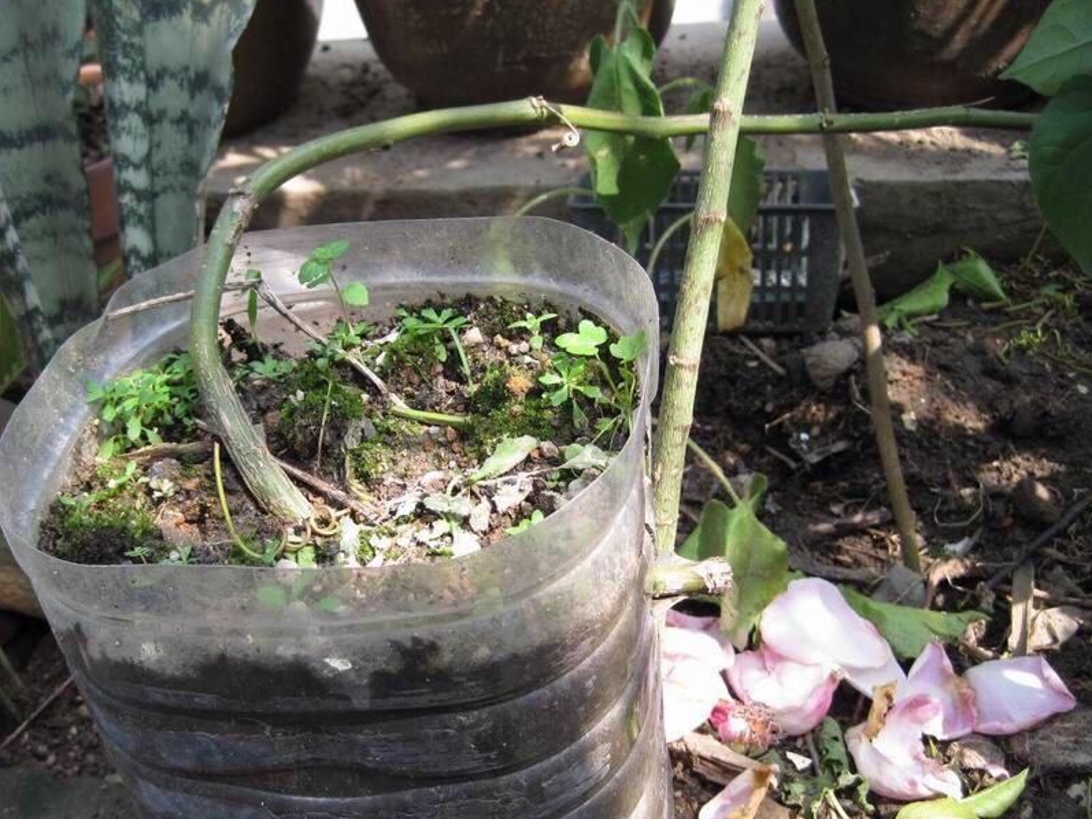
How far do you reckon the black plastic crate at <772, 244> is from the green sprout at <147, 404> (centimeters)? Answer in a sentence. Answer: Measured in 3D, the distance from the black plastic crate at <772, 244> to the green sprout at <147, 404> is 39.2 centimeters.
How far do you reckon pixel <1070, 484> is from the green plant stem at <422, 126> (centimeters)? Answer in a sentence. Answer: Measured in 3D, the distance from pixel <1070, 484> to the green plant stem at <422, 126> is 35.1 centimeters.
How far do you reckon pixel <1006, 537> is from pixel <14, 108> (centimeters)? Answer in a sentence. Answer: Measured in 3D, the distance from pixel <1006, 537> to pixel <14, 108> is 42.0 centimeters.
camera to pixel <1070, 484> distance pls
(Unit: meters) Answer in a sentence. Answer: In camera coordinates, pixel <1070, 484> has a depth of 0.755 meters.
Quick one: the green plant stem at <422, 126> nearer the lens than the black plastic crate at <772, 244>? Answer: Yes.
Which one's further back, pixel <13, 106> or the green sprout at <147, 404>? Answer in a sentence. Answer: Measured from the camera, the farther of pixel <13, 106> and the green sprout at <147, 404> is pixel <13, 106>.
